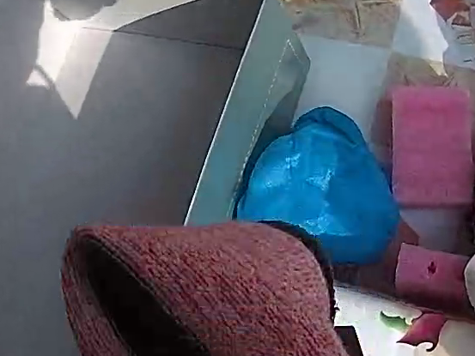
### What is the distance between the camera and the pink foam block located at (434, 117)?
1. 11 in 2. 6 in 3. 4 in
1. 11 in

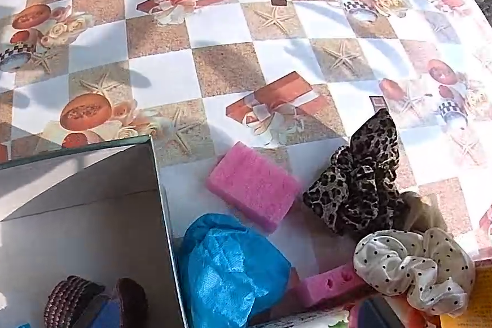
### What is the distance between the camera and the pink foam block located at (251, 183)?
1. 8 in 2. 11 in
2. 11 in

